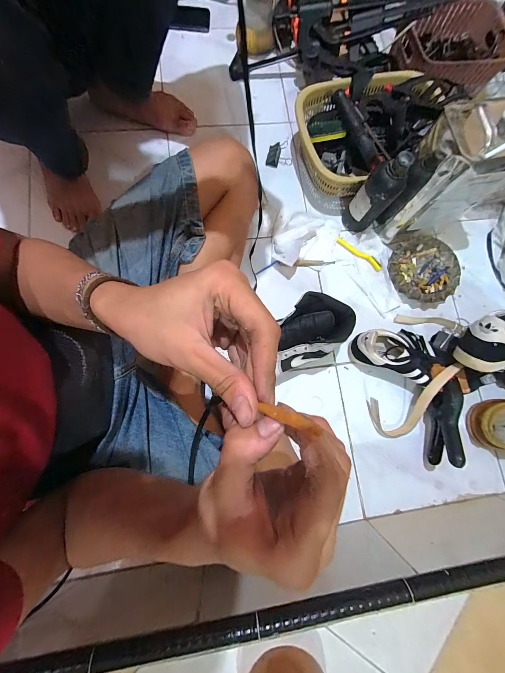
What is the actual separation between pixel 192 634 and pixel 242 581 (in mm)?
83

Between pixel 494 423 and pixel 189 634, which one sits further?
pixel 494 423

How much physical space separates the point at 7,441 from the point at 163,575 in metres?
0.360

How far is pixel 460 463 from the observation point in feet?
1.466

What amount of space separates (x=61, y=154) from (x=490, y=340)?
2.513 feet

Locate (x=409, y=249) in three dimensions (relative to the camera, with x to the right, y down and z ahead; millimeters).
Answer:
(339, -187, 590)

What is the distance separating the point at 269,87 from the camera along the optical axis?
688 mm

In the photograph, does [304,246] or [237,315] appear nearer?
[237,315]

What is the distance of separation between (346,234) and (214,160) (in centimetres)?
34.5

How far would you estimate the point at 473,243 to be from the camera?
0.645m

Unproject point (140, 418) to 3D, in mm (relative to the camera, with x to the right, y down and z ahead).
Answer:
(-166, 122, 403)

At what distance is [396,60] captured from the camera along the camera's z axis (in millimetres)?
644

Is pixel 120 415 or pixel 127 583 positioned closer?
pixel 120 415

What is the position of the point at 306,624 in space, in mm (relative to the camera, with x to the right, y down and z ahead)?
(67, 358, 339)

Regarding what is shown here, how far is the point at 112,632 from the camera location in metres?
0.350

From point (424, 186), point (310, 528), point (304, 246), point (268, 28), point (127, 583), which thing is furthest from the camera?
point (268, 28)

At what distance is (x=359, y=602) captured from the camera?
0.349 m

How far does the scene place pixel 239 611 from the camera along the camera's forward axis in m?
0.353

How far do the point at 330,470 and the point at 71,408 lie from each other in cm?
30.8

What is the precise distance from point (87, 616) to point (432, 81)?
1175 millimetres

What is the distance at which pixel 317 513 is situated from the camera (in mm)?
129

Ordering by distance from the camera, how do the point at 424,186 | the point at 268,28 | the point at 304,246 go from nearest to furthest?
the point at 424,186
the point at 304,246
the point at 268,28

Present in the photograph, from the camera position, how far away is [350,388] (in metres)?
0.557
